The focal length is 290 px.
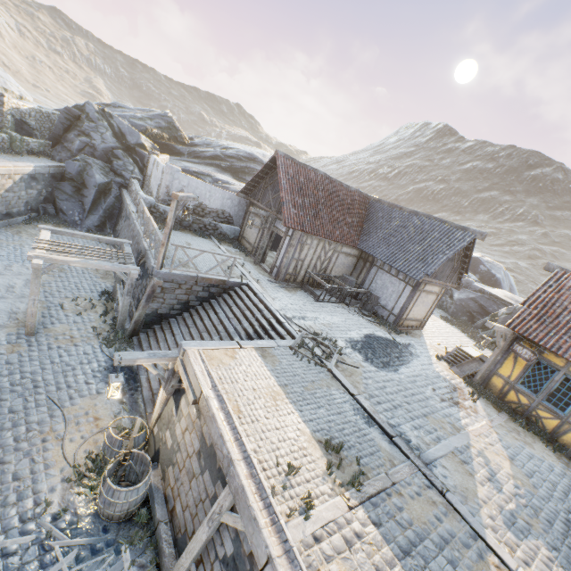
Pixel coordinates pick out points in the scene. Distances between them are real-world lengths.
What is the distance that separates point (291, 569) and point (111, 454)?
17.4 ft

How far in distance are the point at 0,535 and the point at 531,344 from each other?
16227mm

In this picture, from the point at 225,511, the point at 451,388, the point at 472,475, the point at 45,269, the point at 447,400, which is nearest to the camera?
the point at 225,511

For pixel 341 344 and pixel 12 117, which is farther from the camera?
pixel 12 117

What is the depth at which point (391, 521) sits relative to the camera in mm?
5227

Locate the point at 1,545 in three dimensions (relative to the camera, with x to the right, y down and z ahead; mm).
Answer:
(-5389, 4932, 5414)

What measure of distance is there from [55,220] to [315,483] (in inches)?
874

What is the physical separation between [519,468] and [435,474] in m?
3.57

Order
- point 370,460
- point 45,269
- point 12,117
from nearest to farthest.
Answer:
point 370,460, point 45,269, point 12,117

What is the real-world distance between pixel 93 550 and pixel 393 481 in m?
6.36

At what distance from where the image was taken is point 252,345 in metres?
8.75

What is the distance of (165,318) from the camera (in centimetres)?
1212

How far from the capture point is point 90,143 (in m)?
20.5

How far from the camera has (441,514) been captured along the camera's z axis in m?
5.78

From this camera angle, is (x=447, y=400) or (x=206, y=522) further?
(x=447, y=400)

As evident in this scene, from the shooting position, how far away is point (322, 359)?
941 centimetres

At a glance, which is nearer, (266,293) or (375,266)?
(266,293)

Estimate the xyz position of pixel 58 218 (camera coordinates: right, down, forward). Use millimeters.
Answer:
(-15633, -4638, 19656)

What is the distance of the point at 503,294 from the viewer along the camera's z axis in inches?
1105

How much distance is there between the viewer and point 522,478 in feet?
25.7

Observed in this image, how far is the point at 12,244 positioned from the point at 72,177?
710cm

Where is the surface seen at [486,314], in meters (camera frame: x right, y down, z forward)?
(16.28, 2.35, 23.11)

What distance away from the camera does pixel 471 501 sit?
6379 mm
